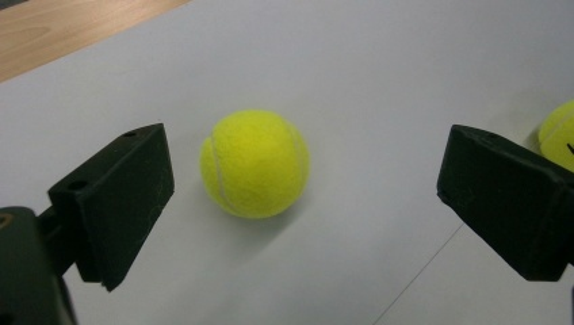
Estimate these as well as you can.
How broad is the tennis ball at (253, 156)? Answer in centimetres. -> around 6.0 cm
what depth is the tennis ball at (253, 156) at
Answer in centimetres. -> around 15.3 cm
